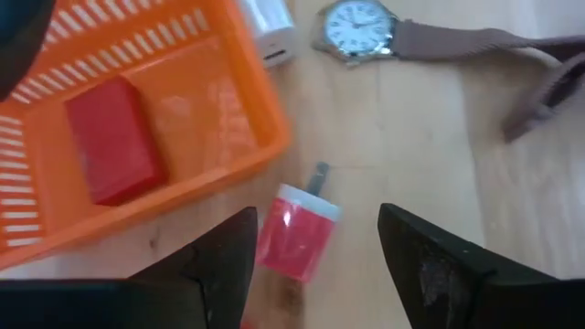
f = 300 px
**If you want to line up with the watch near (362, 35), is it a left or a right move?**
right

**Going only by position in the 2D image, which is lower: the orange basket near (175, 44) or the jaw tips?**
The jaw tips.

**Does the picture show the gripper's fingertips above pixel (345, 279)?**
Yep.

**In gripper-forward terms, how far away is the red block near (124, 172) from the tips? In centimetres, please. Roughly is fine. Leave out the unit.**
4

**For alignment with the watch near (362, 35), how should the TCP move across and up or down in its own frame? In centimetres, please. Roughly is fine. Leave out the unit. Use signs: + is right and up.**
[3, 7]

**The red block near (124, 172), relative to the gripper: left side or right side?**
left

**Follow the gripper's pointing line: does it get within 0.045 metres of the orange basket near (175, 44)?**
Nope.

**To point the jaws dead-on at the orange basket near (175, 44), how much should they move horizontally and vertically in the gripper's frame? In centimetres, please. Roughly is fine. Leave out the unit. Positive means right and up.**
[-8, 6]

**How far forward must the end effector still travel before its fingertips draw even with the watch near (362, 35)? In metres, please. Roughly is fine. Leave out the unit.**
0.08

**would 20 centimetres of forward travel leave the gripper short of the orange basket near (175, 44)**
Nope.

